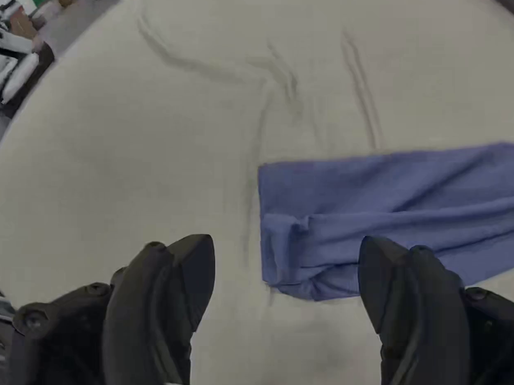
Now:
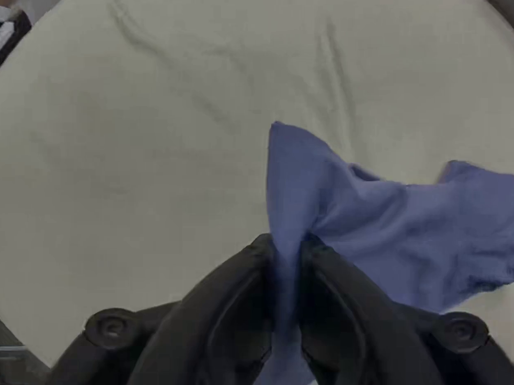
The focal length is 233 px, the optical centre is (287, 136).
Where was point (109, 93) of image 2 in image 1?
[148, 104]
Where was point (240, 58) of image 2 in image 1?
[271, 68]
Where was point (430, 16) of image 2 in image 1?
[438, 19]
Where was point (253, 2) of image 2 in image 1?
[275, 19]
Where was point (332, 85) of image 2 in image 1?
[357, 86]
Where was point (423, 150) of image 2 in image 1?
[447, 137]
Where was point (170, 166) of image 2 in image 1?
[215, 164]
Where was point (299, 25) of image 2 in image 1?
[321, 37]
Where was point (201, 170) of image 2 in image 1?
[245, 166]
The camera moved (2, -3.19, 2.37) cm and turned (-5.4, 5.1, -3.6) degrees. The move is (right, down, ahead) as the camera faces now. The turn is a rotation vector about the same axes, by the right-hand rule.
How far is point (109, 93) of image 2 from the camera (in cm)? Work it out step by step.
Match in image 1: (148, 104)
Lens distortion: too large to triangulate
Depth by eye: about 29.1 cm
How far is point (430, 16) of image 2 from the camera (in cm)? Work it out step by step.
Match in image 1: (438, 19)
Lens distortion: too large to triangulate
Depth by eye: about 51.5 cm
